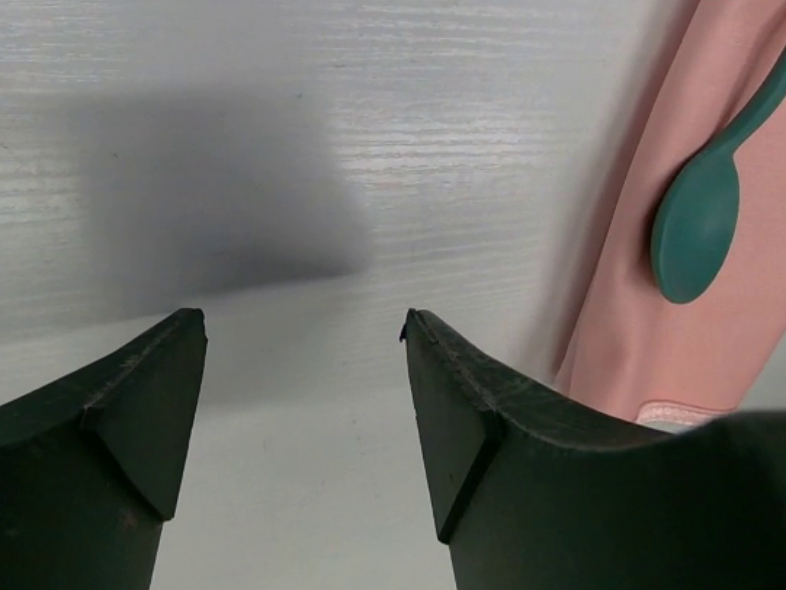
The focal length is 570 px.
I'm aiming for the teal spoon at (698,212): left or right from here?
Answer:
Right
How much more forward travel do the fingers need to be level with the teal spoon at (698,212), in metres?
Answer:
0.033 metres
